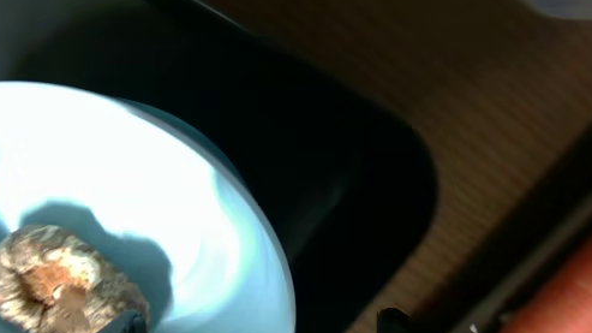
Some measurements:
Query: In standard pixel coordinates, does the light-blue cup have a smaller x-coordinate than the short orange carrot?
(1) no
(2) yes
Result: (2)
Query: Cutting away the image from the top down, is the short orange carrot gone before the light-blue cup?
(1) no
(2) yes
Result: (1)
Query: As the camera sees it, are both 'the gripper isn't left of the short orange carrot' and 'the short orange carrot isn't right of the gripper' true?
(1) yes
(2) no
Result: (2)
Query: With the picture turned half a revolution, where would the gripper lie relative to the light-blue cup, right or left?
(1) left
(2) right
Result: (1)
